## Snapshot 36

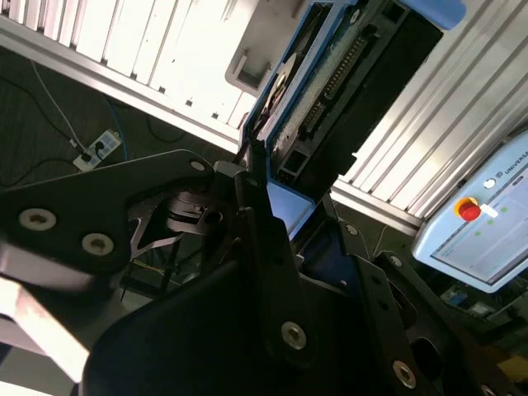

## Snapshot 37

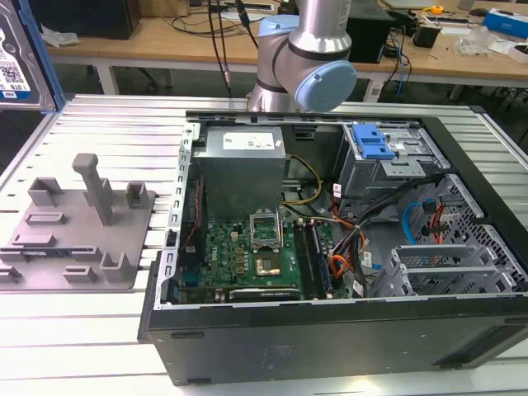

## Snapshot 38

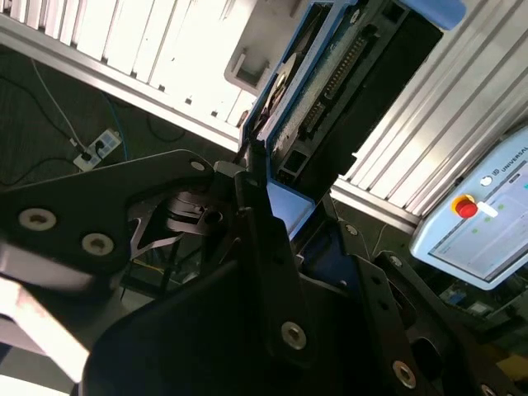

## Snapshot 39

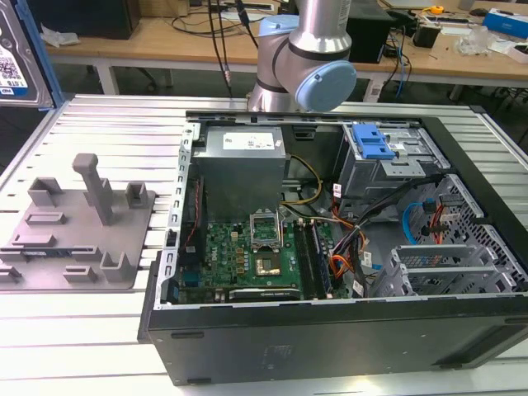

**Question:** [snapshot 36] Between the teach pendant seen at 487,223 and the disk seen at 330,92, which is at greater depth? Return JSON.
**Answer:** {"estimate": "teach pendant"}

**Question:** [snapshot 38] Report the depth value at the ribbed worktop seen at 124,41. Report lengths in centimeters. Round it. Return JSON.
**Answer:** {"estimate_cm": 42}

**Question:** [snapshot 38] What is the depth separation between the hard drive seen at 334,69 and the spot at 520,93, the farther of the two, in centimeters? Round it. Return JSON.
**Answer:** {"estimate_cm": 36}

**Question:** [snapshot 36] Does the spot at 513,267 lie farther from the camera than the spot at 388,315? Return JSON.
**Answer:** {"estimate": true}

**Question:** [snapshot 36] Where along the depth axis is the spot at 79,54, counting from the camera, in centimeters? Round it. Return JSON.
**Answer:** {"estimate_cm": 42}

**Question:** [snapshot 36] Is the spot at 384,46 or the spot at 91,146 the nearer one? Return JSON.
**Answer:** {"estimate": "spot at 384,46"}

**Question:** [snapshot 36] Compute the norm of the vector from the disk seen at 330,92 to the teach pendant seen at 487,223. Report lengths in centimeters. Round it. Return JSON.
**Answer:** {"estimate_cm": 56}

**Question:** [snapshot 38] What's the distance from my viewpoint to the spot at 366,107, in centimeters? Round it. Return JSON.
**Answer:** {"estimate_cm": 11}

